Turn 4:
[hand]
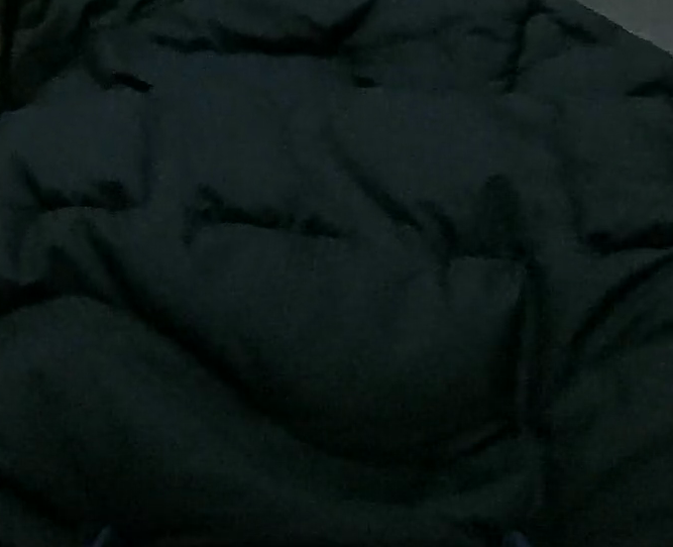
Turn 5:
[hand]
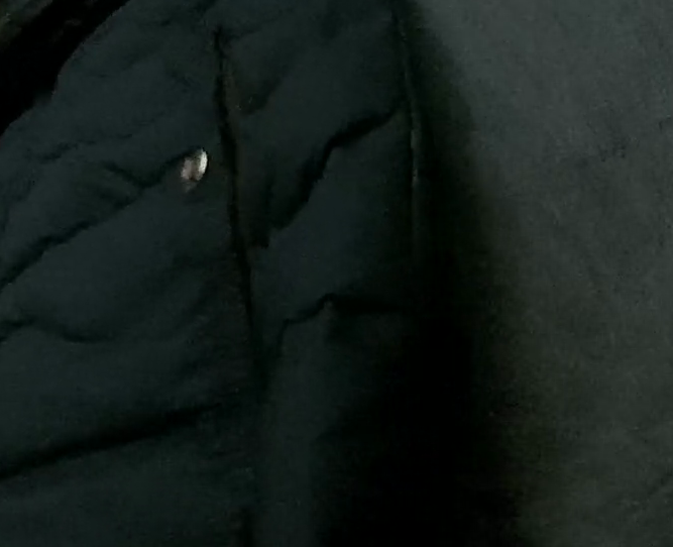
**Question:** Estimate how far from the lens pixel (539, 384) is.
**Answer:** 131 mm

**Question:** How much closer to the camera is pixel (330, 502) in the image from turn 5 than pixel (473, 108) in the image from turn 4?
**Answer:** 50 mm

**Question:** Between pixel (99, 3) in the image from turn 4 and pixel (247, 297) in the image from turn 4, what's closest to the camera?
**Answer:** pixel (247, 297) in the image from turn 4

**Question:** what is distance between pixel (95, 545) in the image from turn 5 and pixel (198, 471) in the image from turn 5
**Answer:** 46 mm

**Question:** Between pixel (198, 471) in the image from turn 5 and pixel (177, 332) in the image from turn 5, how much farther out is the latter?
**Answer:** 24 mm

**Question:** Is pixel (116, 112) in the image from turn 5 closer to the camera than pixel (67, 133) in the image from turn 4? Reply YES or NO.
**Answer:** NO

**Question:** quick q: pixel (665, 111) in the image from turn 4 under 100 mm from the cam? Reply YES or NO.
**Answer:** NO

